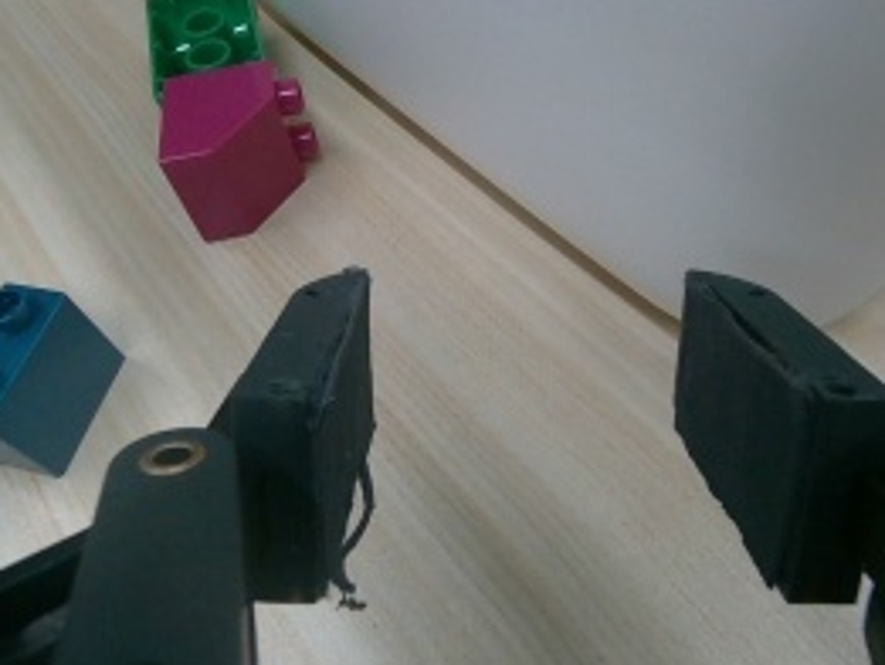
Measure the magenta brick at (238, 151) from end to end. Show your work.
Actual size ≈ 4.2 cm
Edge pixels: (222, 68), (254, 227)
Size in pixels = √((254 − 222)² + (227 − 68)²) = 162 px
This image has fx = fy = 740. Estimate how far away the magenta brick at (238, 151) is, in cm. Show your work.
Distance from the camera = focal length × actual size / size in pixels = 740 × 4.2 / 162 = 19.2 cm
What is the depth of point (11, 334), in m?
0.152
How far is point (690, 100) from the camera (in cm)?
11.9
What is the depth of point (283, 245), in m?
0.197
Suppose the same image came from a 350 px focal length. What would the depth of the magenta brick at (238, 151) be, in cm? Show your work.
Distance from the camera = focal length × actual size / size in pixels = 350 × 4.2 / 162 = 9.1 cm
